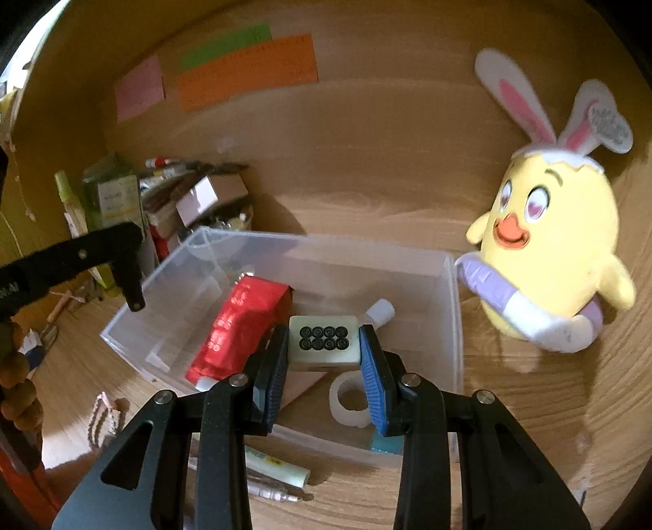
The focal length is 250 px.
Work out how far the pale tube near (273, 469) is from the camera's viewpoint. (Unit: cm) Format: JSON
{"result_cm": 12.7}
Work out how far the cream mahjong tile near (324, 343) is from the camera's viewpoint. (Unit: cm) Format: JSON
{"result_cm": 11.2}
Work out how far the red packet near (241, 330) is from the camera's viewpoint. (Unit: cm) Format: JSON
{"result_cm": 21.6}
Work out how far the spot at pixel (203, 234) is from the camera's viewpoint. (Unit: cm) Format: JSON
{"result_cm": 25.6}
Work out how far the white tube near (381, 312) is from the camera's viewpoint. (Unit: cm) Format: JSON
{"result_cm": 21.7}
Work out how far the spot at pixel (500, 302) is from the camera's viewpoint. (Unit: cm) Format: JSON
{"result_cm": 14.6}
